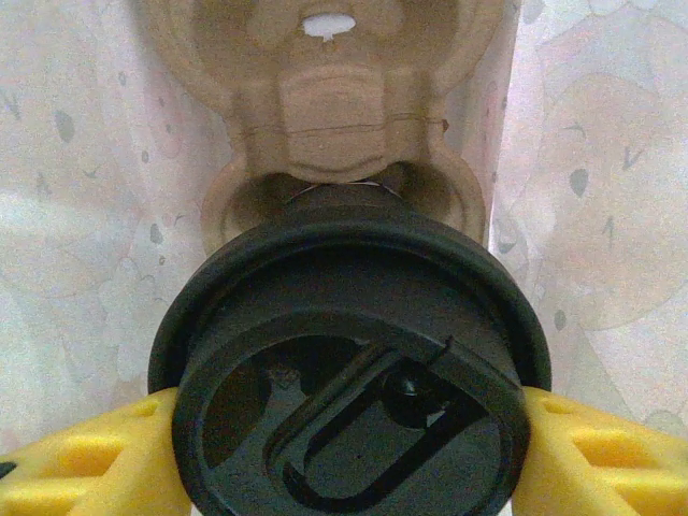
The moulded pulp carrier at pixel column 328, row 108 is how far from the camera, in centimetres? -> around 13.3 cm
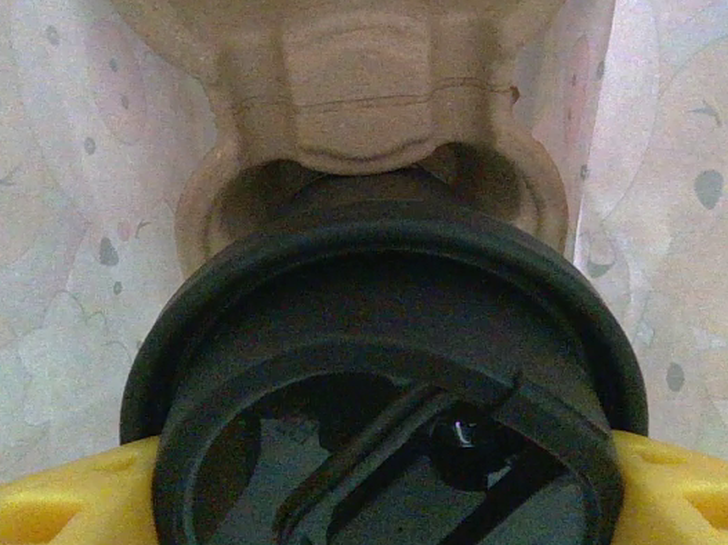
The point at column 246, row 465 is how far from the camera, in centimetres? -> around 7.8 cm
